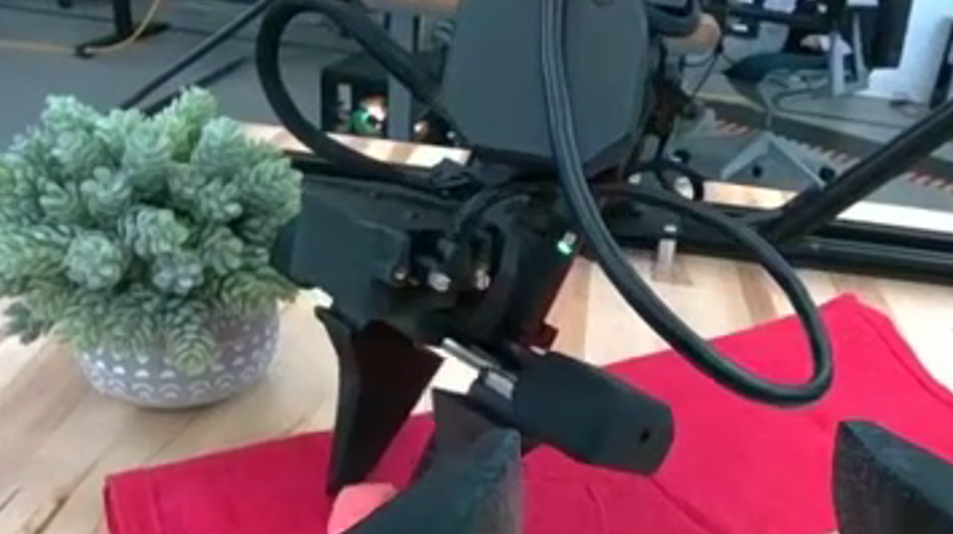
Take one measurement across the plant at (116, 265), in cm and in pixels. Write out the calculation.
Real size ≈ 10.4 cm
Endpoints: (111, 350), (126, 112)
Size in the image = √((126 - 111)² + (350 - 112)²) = 238 px
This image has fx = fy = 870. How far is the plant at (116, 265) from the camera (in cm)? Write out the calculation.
Depth = focal length × real size / size in the image = 870 × 10.4 / 238 = 38.0 cm
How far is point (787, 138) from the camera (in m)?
3.35
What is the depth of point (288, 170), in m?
0.40
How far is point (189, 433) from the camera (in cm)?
41.0
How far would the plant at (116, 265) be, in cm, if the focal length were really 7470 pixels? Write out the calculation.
Depth = focal length × real size / size in the image = 7470 × 10.4 / 238 = 326.4 cm
